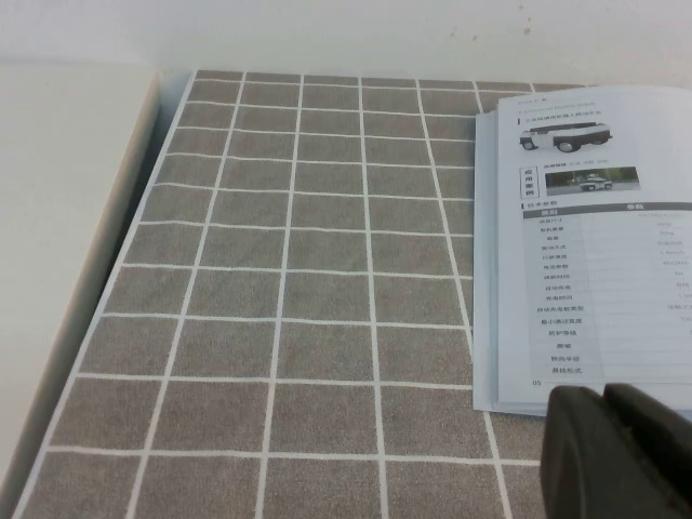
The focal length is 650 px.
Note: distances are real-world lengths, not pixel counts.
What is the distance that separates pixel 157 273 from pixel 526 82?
0.393 m

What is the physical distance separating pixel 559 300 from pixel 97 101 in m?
0.380

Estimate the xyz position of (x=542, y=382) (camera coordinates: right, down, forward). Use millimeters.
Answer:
(93, 53, 304)

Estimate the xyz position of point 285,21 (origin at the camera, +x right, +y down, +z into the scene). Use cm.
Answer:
(-4.7, -20.8, 55.2)

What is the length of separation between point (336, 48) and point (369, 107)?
7.0cm

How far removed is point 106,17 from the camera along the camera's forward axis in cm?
54.3

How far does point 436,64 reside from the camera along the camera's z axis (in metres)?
0.582

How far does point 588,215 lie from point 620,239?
27 mm

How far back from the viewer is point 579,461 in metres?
0.088

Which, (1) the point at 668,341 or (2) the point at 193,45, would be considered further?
(2) the point at 193,45

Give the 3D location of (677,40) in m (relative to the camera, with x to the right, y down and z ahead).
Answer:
(0.292, -0.199, 0.573)

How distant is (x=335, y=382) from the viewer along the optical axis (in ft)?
1.001

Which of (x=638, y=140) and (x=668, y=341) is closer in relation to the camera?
(x=668, y=341)

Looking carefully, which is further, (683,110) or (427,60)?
(427,60)

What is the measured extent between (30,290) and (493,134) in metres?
0.341

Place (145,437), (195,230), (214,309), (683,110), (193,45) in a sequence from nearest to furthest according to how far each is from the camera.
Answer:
1. (145,437)
2. (214,309)
3. (195,230)
4. (683,110)
5. (193,45)

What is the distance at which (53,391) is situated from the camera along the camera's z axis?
304mm

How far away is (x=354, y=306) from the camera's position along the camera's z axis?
1.138 feet

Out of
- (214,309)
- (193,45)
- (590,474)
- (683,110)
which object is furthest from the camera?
(193,45)

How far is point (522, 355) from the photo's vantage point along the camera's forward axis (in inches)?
12.56

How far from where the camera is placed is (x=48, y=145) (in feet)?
1.503

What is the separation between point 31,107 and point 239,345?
0.305m

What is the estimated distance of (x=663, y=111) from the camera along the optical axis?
0.457 m
